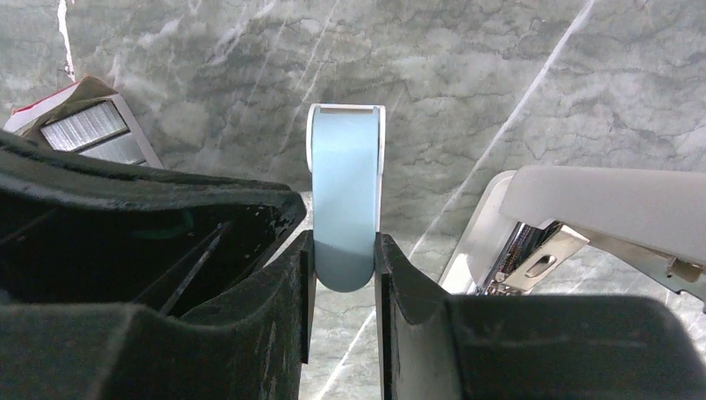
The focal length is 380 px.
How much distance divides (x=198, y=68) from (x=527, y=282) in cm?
14.8

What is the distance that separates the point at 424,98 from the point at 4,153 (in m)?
0.125

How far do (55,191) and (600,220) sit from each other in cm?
11.7

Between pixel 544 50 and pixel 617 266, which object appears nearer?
pixel 544 50

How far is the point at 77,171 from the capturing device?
0.095 m

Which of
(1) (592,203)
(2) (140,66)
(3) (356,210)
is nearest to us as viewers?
(1) (592,203)

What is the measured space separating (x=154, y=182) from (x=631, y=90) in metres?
0.170

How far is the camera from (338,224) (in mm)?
130

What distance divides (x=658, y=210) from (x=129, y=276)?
12.4 centimetres

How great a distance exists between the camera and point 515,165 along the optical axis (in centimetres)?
15.6

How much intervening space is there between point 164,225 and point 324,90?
0.078 meters

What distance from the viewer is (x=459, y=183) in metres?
0.161

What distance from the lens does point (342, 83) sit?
0.148 metres

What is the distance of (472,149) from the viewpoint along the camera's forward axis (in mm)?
155

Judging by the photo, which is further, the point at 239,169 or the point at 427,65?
the point at 239,169

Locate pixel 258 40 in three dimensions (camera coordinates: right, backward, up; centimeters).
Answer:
(-3.6, -14.4, 6.1)

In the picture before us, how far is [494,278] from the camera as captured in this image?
14.1 centimetres

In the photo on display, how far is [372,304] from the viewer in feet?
0.614

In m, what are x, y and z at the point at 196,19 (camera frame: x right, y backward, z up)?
(-0.059, -0.143, 0.068)

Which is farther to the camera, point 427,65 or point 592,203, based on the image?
point 427,65

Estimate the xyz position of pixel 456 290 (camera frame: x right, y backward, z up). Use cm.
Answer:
(4.6, -16.7, -4.0)

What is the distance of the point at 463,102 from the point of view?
0.485 ft

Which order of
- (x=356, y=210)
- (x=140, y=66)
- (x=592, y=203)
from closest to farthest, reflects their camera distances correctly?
(x=592, y=203), (x=356, y=210), (x=140, y=66)
